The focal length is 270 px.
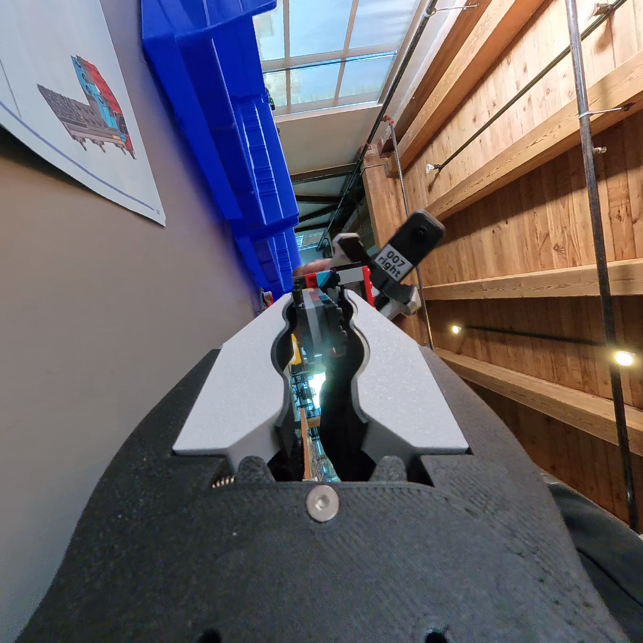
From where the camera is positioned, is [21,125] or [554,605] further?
[21,125]

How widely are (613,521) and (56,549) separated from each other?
49.5cm

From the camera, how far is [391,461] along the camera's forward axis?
0.197 feet

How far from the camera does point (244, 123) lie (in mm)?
444

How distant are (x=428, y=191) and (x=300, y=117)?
228.3cm

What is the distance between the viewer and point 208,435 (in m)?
0.07

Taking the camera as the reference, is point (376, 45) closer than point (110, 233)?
No

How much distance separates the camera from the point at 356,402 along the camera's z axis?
0.243 feet

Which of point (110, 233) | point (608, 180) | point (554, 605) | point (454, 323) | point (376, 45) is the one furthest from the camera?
point (454, 323)

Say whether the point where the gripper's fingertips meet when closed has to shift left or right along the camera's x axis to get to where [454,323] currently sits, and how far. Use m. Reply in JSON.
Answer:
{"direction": "right", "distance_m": 2.243}

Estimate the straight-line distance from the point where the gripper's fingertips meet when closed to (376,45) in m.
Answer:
4.40

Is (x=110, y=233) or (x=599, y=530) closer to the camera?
(x=110, y=233)

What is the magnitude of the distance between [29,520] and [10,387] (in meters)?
0.03

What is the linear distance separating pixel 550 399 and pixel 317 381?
2409 mm

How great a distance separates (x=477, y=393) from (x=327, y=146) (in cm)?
491.9

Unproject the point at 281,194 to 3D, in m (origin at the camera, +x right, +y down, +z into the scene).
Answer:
(-0.059, -0.189, 0.400)

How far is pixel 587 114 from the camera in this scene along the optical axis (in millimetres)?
1659

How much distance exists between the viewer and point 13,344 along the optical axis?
6.5 centimetres

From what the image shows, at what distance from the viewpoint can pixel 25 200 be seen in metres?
0.08

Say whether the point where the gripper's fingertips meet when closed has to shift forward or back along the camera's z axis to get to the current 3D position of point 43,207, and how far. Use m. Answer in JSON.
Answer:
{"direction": "back", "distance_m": 0.069}

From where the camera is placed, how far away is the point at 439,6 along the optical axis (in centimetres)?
270.0

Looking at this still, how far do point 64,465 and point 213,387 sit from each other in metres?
0.04

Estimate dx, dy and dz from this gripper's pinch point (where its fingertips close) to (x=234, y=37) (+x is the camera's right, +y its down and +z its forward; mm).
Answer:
(-129, -405, 248)

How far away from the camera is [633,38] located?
5.888ft

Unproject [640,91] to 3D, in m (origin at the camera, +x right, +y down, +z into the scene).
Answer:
(1.887, -1.362, 1.595)

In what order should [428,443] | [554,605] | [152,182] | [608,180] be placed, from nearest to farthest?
[554,605]
[428,443]
[152,182]
[608,180]

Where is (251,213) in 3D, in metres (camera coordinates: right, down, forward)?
(-0.092, -0.140, 0.351)
